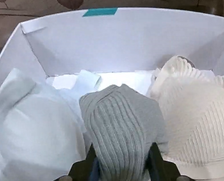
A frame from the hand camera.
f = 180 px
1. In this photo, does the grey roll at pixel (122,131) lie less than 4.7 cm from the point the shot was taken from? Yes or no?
no
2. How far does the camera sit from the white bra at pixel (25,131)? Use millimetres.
143 mm
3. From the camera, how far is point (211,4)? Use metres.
0.311 m
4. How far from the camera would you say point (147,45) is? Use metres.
0.239 m
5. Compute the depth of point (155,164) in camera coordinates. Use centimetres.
8.9 cm
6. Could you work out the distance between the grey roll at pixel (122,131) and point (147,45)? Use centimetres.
16.5 cm
